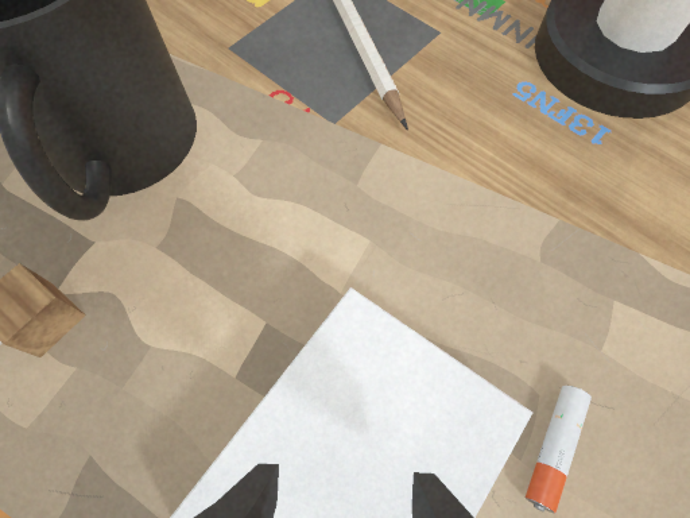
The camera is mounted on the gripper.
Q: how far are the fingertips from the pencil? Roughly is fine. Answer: 21 centimeters
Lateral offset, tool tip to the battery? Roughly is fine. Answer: right by 8 centimeters
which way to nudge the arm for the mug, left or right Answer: left
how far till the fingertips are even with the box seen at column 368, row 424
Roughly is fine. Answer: 3 centimeters
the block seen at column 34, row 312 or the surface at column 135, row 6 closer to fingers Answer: the block seen at column 34, row 312
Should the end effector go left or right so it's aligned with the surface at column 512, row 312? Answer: right
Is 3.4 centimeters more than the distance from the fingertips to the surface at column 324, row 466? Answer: yes
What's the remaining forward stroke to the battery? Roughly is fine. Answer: 4 centimeters
